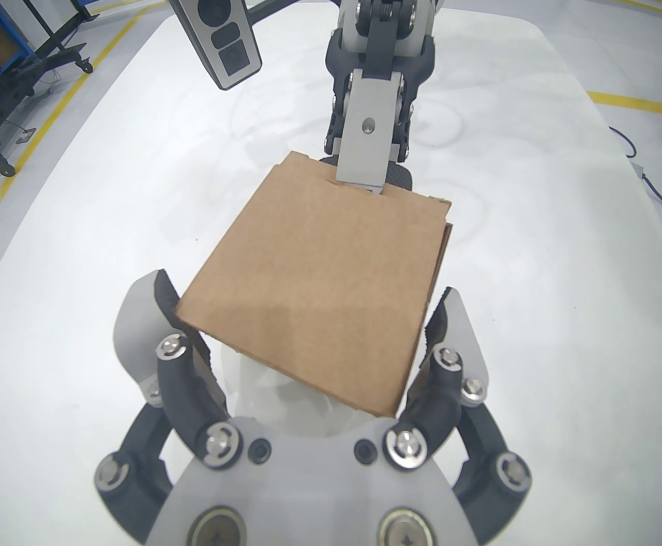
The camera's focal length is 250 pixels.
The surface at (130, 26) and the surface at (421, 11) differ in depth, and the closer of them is the surface at (421, 11).
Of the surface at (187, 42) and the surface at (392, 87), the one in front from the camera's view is the surface at (392, 87).
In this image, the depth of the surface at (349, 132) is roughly 10.0 cm.
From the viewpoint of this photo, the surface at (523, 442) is 13.3 cm away.
